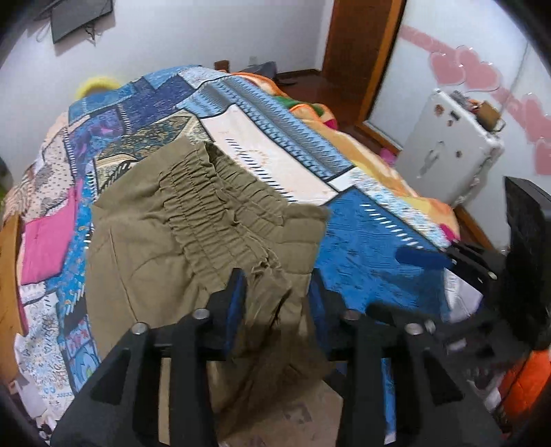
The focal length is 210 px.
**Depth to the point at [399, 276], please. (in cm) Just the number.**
22

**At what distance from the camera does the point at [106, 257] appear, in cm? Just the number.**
16

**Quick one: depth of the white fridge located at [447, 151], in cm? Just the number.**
62

